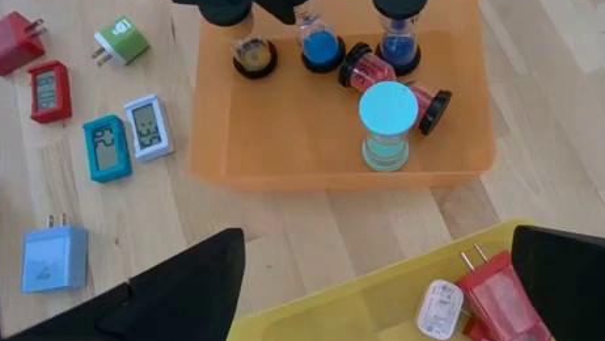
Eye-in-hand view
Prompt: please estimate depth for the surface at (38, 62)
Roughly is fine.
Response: around 505 millimetres

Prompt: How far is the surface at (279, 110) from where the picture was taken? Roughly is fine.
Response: around 439 millimetres

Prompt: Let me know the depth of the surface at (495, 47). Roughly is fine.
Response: around 420 millimetres

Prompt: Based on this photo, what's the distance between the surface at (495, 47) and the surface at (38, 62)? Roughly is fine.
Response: around 501 millimetres

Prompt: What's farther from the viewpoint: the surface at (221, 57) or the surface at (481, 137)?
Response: the surface at (221, 57)

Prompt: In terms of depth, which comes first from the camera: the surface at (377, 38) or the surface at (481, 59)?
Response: the surface at (481, 59)

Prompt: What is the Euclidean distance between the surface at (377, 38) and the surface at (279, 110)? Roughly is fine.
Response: around 129 millimetres

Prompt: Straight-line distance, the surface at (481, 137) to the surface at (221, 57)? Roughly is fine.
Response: around 259 millimetres

